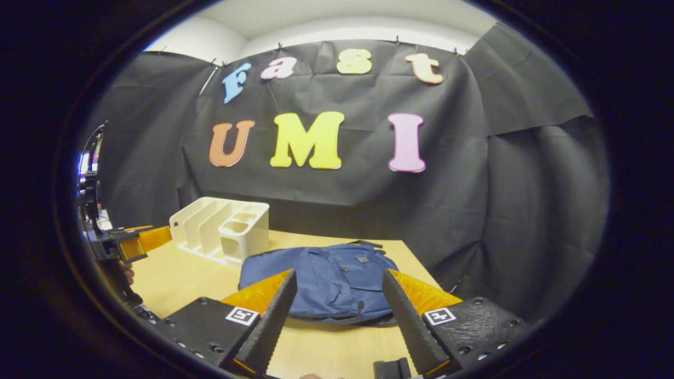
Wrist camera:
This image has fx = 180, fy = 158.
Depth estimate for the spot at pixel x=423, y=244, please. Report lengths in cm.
around 76.6 centimetres
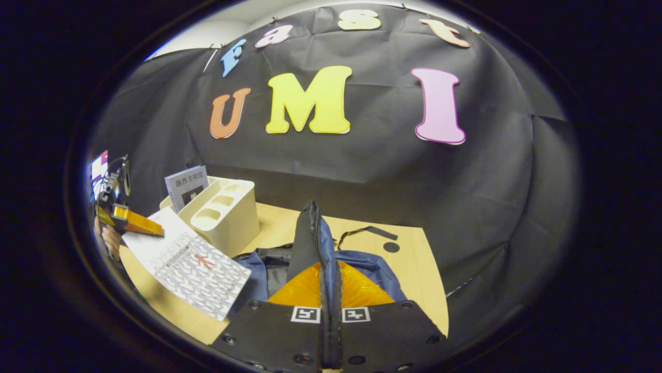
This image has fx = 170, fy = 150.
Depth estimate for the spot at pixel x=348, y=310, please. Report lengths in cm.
around 6.8 centimetres
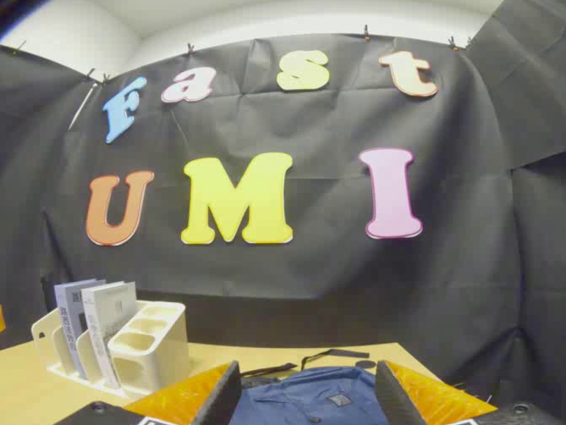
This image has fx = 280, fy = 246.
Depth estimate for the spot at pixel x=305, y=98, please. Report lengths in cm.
around 91.4 centimetres
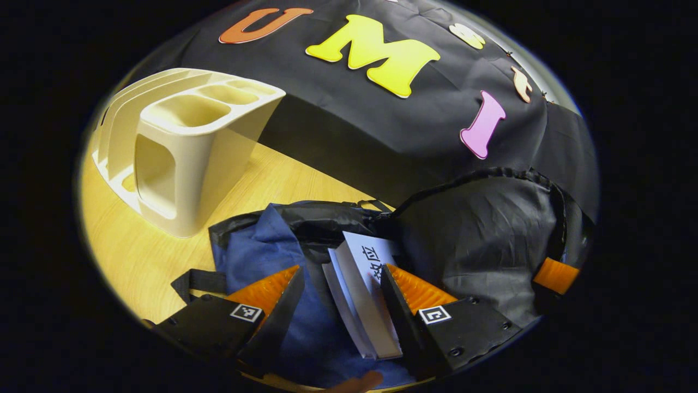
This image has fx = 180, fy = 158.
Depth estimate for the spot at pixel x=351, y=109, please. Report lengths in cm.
around 41.2 centimetres
